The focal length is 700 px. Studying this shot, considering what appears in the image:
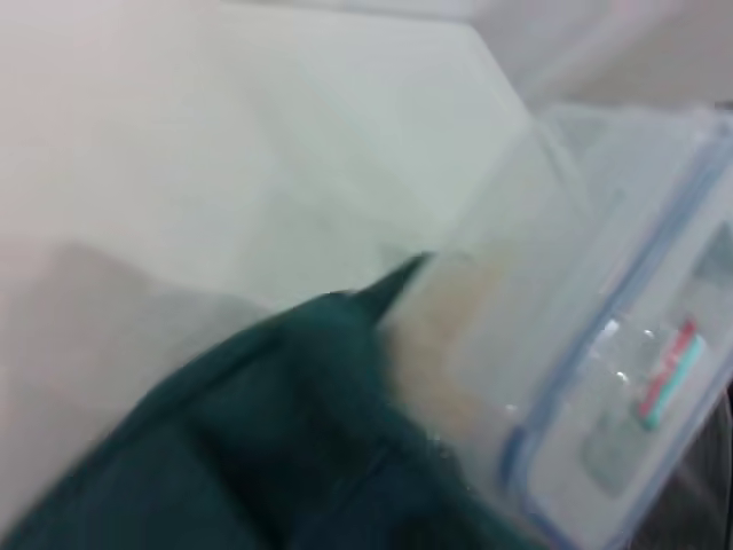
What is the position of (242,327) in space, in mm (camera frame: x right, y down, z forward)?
(-64, 27, 384)

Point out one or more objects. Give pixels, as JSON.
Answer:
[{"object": "lunch box", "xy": [617, 378]}]

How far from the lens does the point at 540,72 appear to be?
3.458 ft

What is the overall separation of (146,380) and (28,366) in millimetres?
53

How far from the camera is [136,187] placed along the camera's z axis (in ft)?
1.243

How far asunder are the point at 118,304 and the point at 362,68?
13.48 inches

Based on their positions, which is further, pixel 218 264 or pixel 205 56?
pixel 205 56

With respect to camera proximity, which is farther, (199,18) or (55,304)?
(199,18)

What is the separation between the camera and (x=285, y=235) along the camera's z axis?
1.458ft

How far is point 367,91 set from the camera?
587mm

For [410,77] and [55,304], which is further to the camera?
[410,77]

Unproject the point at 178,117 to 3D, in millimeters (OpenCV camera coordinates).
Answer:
(-109, -97, 424)

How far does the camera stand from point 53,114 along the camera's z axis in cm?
36.3

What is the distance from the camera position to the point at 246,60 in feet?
1.620

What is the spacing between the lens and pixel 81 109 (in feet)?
1.235

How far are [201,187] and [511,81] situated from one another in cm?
50.4

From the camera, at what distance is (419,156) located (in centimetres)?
60.2

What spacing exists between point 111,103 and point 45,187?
0.076 meters
